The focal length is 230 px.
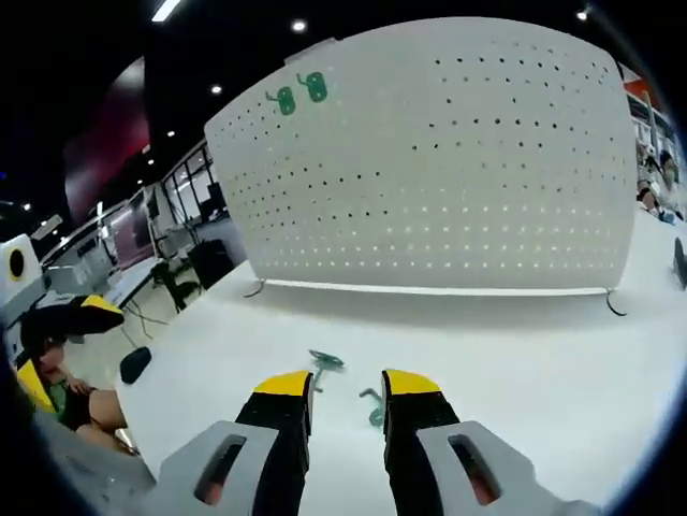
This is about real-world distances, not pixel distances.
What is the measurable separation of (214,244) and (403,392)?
2.610 m

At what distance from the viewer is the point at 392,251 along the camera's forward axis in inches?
12.29

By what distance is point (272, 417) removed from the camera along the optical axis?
6.1 cm

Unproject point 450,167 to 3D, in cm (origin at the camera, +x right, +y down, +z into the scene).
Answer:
(11.7, -11.2, 22.2)

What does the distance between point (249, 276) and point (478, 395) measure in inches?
21.03

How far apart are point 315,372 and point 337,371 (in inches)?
1.08

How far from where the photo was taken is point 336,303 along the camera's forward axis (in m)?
0.356

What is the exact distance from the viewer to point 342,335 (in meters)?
0.289

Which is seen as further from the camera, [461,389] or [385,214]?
[385,214]

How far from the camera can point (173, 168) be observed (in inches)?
171.53

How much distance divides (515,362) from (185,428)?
0.395 m

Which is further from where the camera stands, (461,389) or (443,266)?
(443,266)

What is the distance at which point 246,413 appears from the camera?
0.201 feet

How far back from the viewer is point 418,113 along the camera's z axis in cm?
20.3

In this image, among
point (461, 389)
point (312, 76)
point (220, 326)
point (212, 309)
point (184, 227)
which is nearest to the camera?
point (461, 389)

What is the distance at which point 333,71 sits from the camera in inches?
8.08

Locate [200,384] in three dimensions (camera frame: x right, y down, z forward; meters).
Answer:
(-0.212, 0.170, 0.243)
